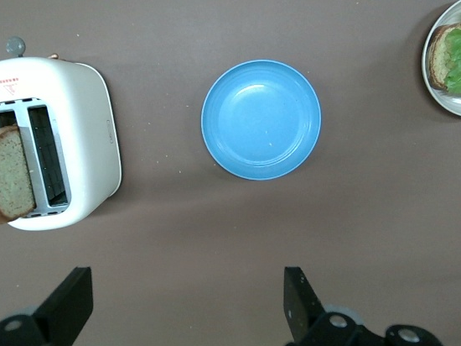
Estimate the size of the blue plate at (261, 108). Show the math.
True span ≈ 19.7 cm
Opposite edges: (261, 60), (261, 179)
Span in the image = 179 - 60 = 119 px
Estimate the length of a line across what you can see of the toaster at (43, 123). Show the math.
True span ≈ 21.5 cm
Opposite edges: (30, 57), (64, 225)
Span in the image = sqrt((64 - 30)^2 + (225 - 57)^2) = 171 px
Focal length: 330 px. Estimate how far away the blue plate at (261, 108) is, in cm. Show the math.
Depth = focal length * true span / span in the image = 330 * 19.7 / 119 = 54.6 cm
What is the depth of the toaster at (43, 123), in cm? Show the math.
Depth = focal length * true span / span in the image = 330 * 21.5 / 171 = 41.5 cm
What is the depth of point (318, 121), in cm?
54.2
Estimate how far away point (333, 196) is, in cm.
58.3
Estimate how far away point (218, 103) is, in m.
0.546
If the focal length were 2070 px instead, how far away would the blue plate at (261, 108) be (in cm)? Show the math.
Depth = focal length * true span / span in the image = 2070 * 19.7 / 119 = 342.7 cm
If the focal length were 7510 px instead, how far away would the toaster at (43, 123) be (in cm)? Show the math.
Depth = focal length * true span / span in the image = 7510 * 21.5 / 171 = 944.2 cm
